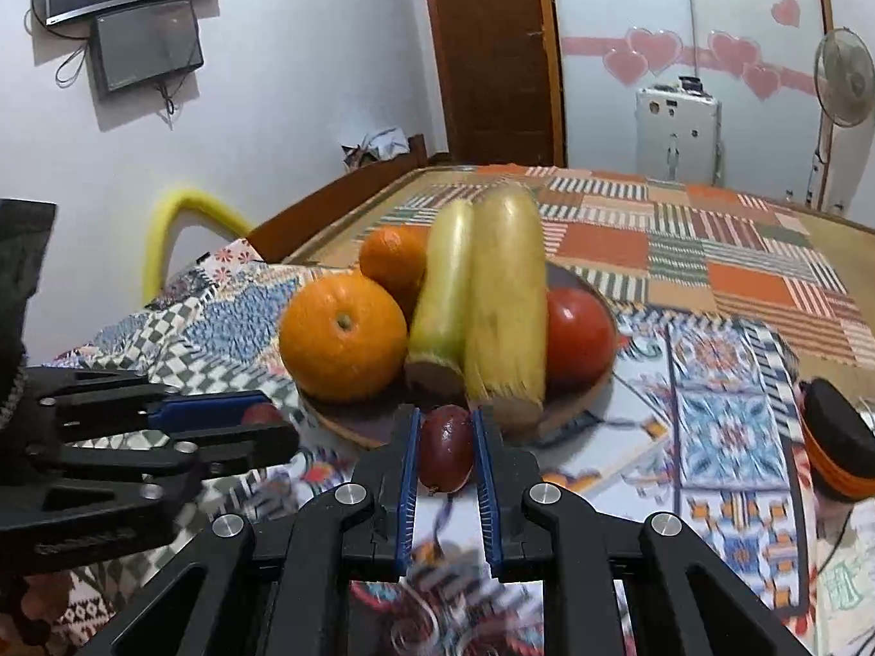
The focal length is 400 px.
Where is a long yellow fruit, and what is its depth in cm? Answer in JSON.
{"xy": [507, 321], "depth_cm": 15.6}
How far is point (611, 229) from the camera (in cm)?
80.7
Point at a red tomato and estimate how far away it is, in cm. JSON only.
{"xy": [582, 332], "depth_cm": 18.0}
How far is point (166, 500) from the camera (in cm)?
8.6
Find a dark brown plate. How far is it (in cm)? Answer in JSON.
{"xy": [364, 422], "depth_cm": 19.5}
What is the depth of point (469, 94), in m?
2.470
